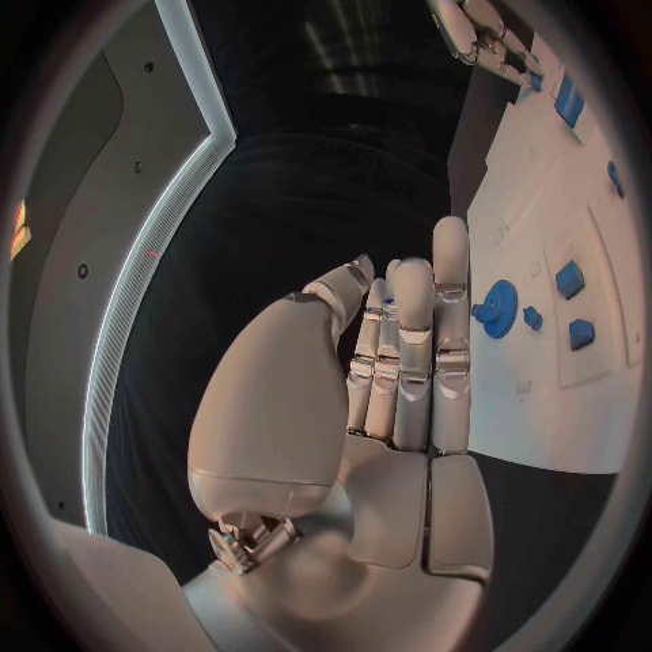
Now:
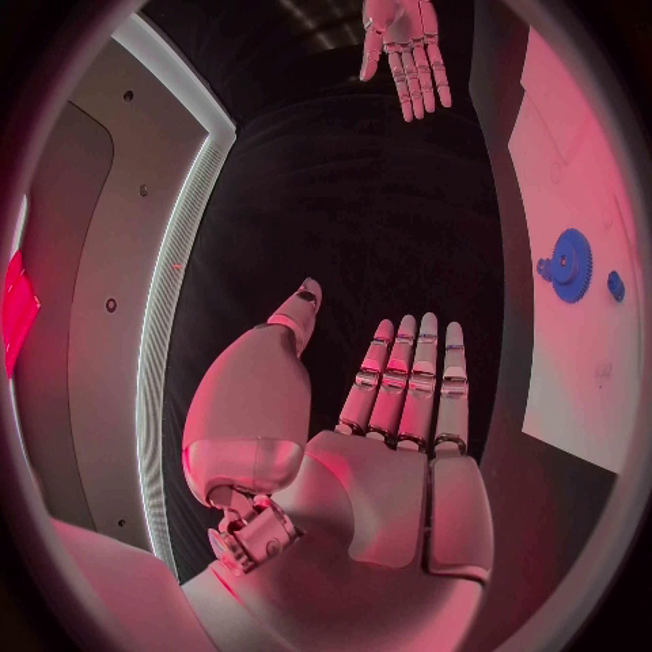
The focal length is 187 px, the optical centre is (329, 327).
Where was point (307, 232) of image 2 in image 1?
[285, 257]
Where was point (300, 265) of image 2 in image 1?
[274, 285]
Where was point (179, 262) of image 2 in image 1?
[156, 251]
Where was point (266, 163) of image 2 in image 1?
[259, 181]
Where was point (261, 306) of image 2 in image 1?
[231, 315]
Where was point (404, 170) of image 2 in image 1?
[381, 221]
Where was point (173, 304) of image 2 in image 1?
[141, 291]
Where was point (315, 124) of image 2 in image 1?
[311, 158]
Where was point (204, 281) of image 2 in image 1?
[178, 277]
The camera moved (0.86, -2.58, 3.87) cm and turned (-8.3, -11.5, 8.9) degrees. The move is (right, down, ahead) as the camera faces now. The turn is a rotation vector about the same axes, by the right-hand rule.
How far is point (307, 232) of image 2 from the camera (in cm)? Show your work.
Match in image 1: (285, 257)
Lens distortion: too large to triangulate
Depth by eye ≈ 70.4 cm
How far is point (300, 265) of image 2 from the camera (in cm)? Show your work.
Match in image 1: (274, 285)
Lens distortion: too large to triangulate
Depth by eye ≈ 69.4 cm
